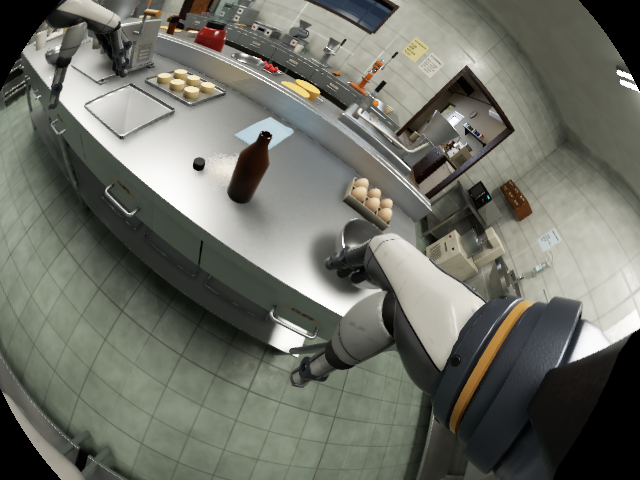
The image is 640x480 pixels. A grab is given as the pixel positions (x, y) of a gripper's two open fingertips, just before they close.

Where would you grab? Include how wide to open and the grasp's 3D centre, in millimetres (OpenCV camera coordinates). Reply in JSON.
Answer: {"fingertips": [[188, 165], [208, 167]], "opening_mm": 44, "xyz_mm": [-250, -151, 370]}

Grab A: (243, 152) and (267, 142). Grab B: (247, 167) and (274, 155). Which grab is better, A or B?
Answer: A

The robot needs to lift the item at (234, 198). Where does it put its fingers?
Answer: [[247, 136], [277, 159]]

